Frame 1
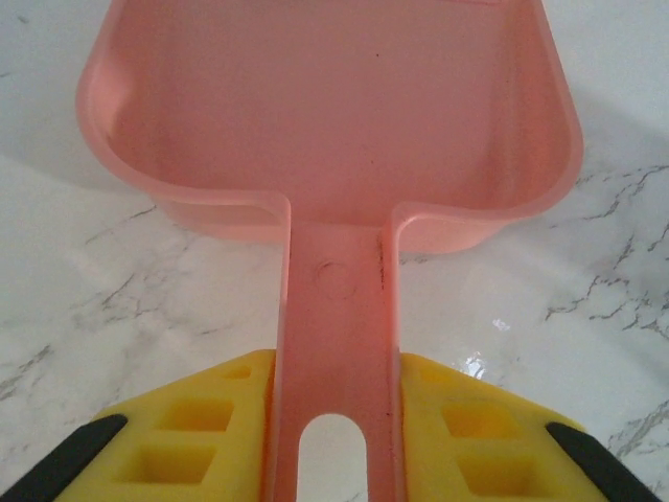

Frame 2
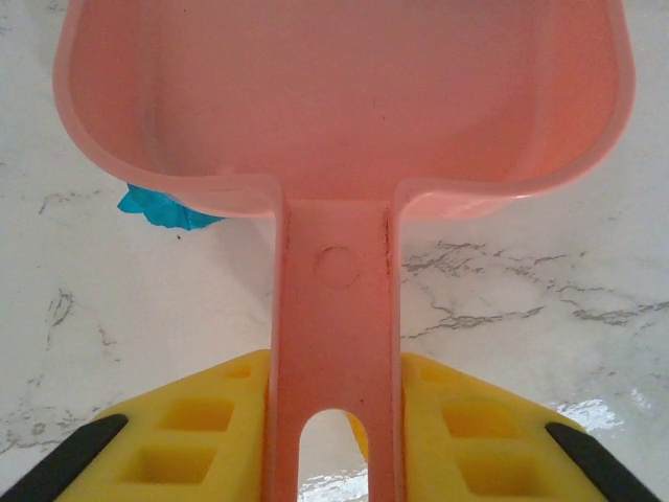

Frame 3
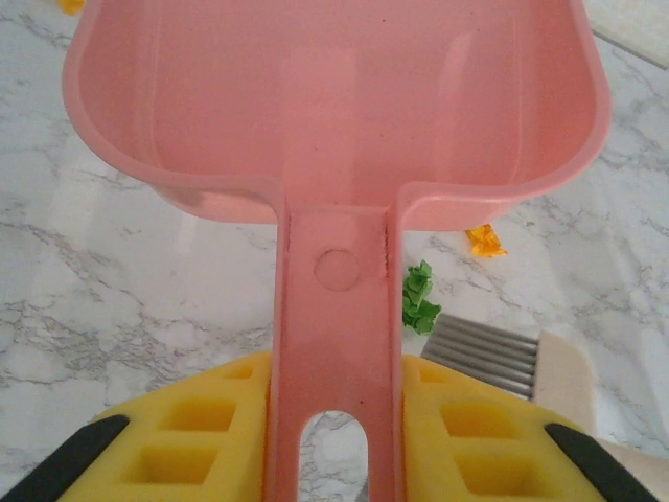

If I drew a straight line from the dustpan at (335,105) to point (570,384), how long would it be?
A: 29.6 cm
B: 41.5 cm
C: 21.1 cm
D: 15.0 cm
C
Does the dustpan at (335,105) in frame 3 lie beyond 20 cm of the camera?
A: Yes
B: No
B
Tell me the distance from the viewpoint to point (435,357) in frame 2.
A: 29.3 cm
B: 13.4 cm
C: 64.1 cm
B
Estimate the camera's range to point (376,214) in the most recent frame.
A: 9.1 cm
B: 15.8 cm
A
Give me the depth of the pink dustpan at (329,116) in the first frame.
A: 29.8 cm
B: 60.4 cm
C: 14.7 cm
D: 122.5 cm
C
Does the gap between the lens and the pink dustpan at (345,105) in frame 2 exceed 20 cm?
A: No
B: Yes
A
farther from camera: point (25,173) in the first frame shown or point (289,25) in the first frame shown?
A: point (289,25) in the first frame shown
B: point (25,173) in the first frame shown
A
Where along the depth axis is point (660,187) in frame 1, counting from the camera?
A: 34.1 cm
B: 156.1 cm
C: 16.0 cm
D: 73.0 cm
C
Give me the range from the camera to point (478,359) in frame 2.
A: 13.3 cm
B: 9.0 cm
A
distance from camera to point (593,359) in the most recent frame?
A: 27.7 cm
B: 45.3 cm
B
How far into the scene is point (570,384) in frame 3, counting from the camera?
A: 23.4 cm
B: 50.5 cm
A
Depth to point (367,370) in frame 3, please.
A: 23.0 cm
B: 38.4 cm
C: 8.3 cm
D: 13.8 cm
C
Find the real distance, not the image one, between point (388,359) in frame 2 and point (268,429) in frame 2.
2.7 cm
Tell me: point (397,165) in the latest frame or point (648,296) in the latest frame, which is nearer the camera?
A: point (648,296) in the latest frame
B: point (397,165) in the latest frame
B
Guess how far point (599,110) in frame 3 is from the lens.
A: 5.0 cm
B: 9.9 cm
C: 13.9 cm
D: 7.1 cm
B
